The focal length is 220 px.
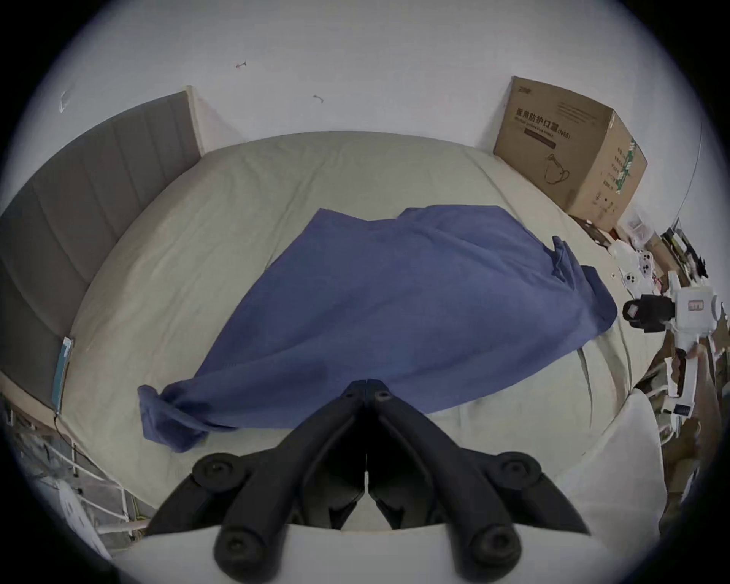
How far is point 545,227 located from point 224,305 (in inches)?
27.25

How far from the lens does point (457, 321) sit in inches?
9.07

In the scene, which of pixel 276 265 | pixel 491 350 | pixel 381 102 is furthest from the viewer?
pixel 381 102

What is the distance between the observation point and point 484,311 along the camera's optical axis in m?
0.239

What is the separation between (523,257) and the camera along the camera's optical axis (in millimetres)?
311

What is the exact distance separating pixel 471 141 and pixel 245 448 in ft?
4.435

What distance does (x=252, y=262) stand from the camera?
0.273 m

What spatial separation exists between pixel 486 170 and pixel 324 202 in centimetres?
62.7

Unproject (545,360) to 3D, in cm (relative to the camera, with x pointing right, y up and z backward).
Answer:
(22.7, -8.5, -20.2)

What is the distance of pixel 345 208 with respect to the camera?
361 millimetres

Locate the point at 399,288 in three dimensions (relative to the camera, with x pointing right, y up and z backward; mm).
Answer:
(41, 6, -254)

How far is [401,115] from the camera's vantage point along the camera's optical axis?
0.759 metres

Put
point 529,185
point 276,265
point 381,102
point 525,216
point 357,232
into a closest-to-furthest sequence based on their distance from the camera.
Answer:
1. point 276,265
2. point 357,232
3. point 525,216
4. point 529,185
5. point 381,102

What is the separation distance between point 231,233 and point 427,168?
0.518m

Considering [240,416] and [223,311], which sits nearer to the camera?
[240,416]

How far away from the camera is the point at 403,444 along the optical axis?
0.204 ft

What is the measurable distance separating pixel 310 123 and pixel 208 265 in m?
0.860

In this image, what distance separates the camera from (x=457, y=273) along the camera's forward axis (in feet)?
0.894

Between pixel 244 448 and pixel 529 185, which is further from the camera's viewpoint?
pixel 529 185

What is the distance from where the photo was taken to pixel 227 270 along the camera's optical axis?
10.32 inches

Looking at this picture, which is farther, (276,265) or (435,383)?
(276,265)

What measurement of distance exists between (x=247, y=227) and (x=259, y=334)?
0.682ft

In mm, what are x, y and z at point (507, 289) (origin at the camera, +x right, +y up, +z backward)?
(198, 5, -260)
